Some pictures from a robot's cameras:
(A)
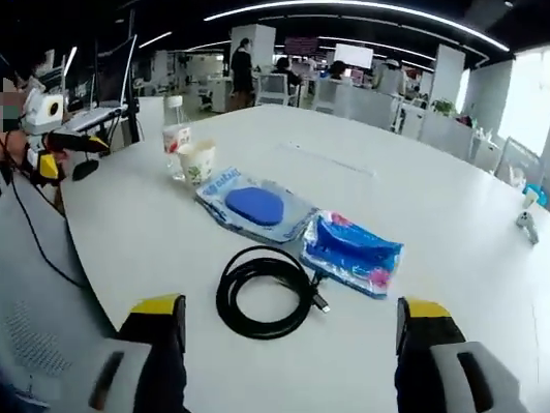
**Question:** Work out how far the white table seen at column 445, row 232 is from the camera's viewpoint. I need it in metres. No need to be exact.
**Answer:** 0.34 m

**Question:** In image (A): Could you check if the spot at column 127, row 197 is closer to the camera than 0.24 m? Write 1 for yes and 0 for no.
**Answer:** 0

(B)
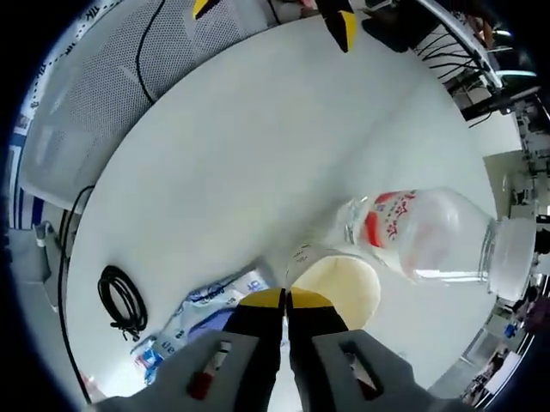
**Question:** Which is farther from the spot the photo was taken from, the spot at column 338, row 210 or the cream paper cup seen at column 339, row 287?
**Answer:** the spot at column 338, row 210

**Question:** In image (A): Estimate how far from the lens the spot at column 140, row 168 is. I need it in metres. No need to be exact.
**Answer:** 0.50 m

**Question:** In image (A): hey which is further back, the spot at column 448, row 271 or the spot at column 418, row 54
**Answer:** the spot at column 418, row 54

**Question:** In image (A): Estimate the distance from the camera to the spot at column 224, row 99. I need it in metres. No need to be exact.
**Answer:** 3.89 m

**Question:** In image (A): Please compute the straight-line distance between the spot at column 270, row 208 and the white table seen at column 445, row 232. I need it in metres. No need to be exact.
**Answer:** 0.35 m

